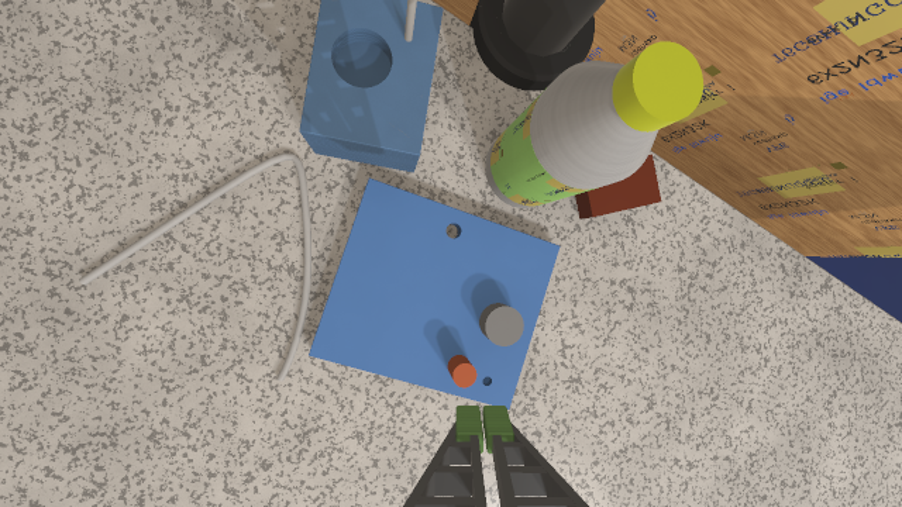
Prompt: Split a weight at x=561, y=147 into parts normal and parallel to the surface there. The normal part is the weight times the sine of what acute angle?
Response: 30 deg

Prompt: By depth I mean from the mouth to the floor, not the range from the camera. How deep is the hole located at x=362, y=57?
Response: 0.6 inches

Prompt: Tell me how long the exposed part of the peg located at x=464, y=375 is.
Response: 0.8 inches

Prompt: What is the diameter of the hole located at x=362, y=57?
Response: 1.4 inches

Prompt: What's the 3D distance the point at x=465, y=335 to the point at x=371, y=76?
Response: 7.2 inches

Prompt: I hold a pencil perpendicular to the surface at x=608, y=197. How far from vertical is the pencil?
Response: 0 deg

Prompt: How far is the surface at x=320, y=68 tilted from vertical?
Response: 90 deg

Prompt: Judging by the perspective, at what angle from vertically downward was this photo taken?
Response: 10 deg

